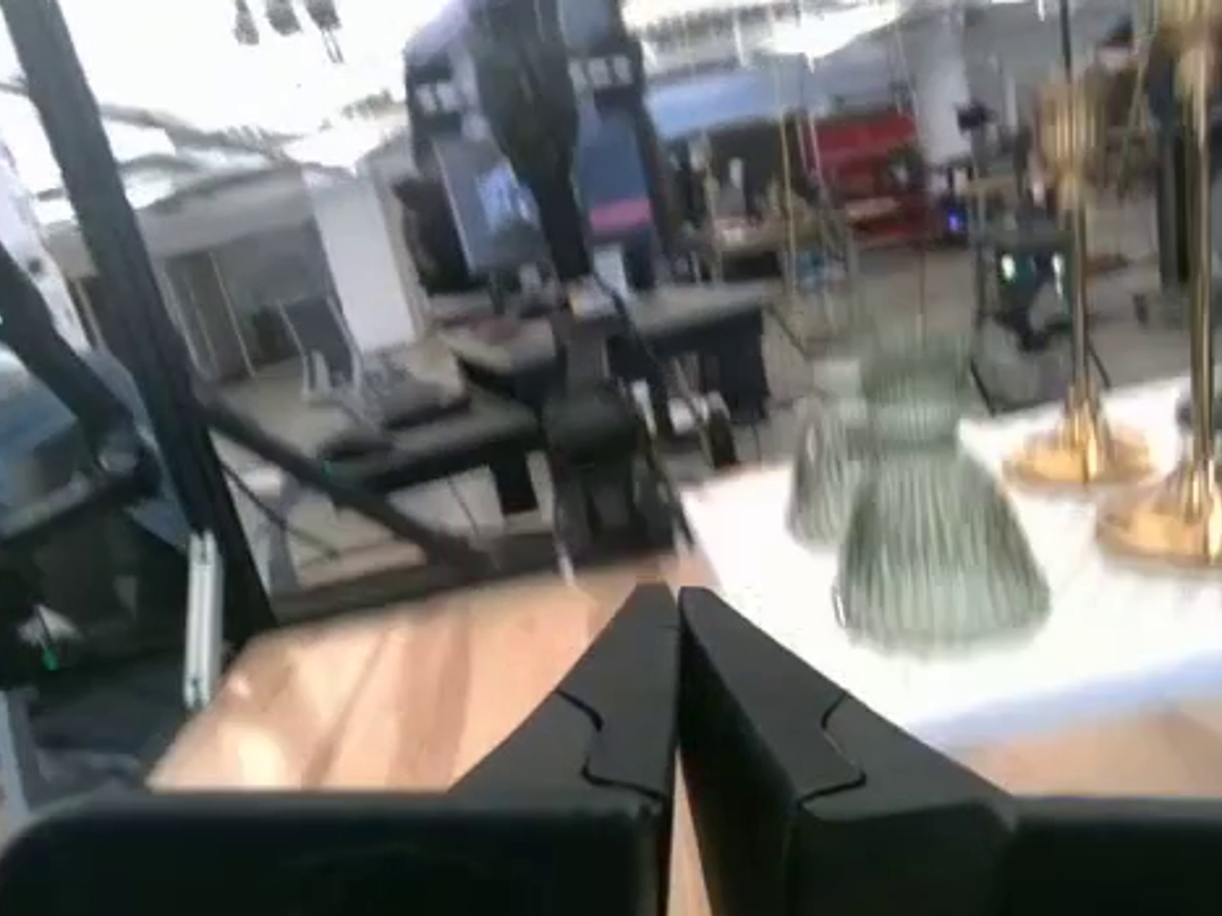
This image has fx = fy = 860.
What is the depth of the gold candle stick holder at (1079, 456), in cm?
33.0
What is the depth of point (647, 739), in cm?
6.6
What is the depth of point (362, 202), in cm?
434.8
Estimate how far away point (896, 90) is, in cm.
479.3
